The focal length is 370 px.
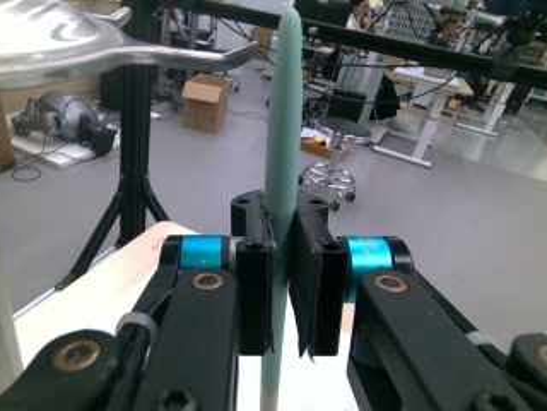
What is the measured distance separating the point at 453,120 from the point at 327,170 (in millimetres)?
3138

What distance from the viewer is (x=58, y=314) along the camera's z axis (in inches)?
18.39

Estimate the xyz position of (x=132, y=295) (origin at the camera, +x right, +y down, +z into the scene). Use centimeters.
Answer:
(-20.4, 13.0, 52.0)

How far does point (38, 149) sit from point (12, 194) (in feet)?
1.50

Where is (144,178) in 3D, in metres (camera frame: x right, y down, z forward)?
(-0.484, -0.100, 1.353)

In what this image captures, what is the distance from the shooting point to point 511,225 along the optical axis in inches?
102.70

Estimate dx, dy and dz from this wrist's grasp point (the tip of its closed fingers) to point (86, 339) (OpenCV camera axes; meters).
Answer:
(-0.028, 0.013, -0.060)

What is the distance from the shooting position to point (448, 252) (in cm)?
213.1

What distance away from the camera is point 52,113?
210.1 centimetres

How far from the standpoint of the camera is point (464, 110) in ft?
16.55

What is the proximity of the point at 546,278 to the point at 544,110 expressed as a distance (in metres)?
4.70

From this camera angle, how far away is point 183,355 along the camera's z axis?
52mm

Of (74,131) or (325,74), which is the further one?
(325,74)

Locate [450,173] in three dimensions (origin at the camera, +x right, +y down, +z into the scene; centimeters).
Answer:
(147.5, -26.6, 325.2)

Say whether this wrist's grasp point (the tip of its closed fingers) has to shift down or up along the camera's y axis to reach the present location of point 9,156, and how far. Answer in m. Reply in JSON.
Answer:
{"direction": "up", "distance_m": 0.273}

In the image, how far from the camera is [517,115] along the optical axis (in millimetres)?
5563

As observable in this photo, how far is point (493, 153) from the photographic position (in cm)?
405.8

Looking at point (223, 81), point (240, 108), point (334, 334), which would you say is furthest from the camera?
point (240, 108)

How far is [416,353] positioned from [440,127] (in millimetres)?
5037

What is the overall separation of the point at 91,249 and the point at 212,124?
1.77 metres

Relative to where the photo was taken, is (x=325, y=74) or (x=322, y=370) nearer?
(x=322, y=370)

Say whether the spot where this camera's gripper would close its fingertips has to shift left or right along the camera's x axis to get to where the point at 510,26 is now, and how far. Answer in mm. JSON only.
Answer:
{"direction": "right", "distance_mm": 490}

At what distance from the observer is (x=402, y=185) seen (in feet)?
9.25

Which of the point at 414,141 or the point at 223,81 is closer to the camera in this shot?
the point at 223,81

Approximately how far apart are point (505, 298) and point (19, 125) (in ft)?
9.26

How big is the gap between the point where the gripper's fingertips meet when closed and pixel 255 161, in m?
2.54

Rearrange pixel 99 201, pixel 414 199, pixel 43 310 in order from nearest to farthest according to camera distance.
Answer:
1. pixel 43 310
2. pixel 99 201
3. pixel 414 199
